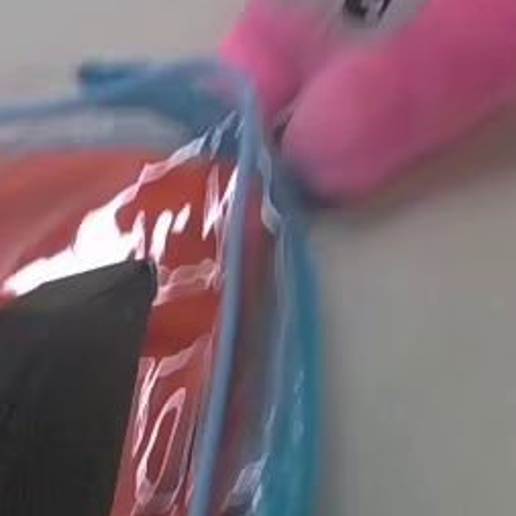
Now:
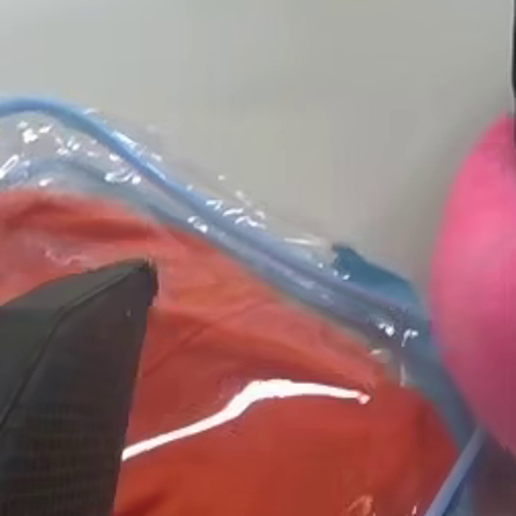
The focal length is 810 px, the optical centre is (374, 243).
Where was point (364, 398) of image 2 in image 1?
moved
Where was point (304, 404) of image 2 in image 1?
moved
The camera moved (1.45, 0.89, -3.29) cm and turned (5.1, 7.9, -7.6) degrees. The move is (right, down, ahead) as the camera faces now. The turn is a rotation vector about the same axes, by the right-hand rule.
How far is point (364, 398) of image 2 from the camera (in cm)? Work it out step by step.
Same point in image 1: it moved, so can't triangulate
Depth ~ 19.8 cm
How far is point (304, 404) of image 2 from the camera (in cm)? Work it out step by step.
Same point in image 1: it moved, so can't triangulate
Depth ~ 19.4 cm
